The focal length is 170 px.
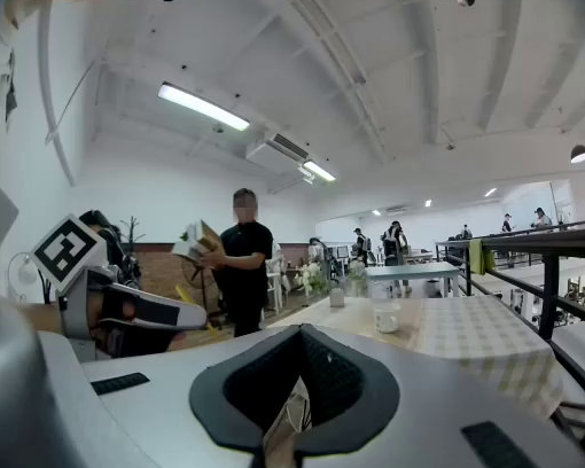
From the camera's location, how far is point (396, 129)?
300.7 cm

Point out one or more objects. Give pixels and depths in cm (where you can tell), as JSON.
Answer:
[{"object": "cup", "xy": [387, 318], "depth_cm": 50.5}, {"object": "table", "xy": [486, 335]}]

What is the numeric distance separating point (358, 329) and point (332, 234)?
191.28 inches

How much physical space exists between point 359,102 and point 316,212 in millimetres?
3349

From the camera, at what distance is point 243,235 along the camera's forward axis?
1198mm

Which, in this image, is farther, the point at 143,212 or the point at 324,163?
the point at 324,163

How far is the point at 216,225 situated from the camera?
3167 mm

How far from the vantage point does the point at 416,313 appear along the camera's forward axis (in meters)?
0.602

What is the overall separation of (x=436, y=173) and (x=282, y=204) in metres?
3.974

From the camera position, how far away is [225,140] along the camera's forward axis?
283.8 cm

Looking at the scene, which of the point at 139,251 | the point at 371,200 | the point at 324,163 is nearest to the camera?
the point at 139,251

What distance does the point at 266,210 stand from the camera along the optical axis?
13.540ft

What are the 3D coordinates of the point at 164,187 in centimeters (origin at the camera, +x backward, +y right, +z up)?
(-251.3, -215.5, 80.0)

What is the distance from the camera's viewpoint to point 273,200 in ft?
14.196

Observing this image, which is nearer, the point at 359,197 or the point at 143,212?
the point at 143,212

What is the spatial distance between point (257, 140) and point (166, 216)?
1939 mm

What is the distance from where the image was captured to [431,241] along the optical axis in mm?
3943

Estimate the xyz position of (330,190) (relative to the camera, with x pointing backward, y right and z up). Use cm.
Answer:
(-504.9, 114.7, 129.6)
